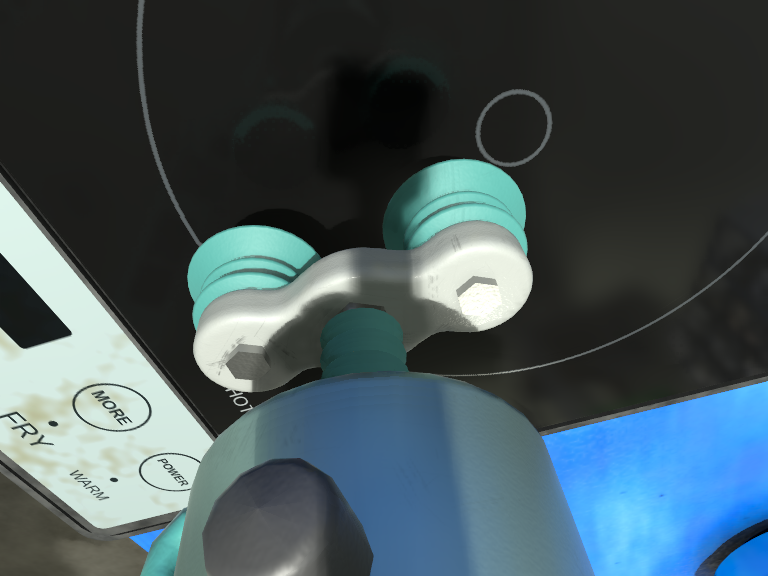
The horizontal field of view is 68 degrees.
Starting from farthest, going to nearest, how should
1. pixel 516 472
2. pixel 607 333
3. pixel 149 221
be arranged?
pixel 607 333, pixel 149 221, pixel 516 472

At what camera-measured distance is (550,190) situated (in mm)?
165

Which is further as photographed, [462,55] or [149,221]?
[149,221]

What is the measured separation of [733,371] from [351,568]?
0.224 meters

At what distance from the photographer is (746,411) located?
0.341 m

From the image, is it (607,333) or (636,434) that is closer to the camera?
(607,333)

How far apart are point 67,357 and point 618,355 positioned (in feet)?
0.635

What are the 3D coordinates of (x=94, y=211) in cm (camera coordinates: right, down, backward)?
(-8.0, -2.1, -15.8)

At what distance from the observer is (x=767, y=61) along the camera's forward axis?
147mm

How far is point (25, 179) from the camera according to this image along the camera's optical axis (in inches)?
5.94

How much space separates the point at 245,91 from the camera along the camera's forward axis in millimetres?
141

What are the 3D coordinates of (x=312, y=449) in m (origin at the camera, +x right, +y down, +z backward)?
(-0.008, 0.017, -0.061)

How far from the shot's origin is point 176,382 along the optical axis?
20.5cm

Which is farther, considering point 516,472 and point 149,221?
point 149,221

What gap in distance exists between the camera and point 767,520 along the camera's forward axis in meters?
0.426

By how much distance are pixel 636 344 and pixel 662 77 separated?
0.099 metres

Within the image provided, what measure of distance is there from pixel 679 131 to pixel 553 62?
4.4 cm

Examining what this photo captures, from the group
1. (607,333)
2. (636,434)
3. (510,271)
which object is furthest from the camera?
(636,434)

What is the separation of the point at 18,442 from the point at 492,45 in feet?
0.707

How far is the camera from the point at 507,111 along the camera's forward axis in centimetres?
15.0

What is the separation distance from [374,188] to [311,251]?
38mm

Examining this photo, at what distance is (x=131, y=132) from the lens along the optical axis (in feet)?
0.476

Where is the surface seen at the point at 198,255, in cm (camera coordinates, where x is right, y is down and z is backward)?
(-4.2, -0.7, -12.8)
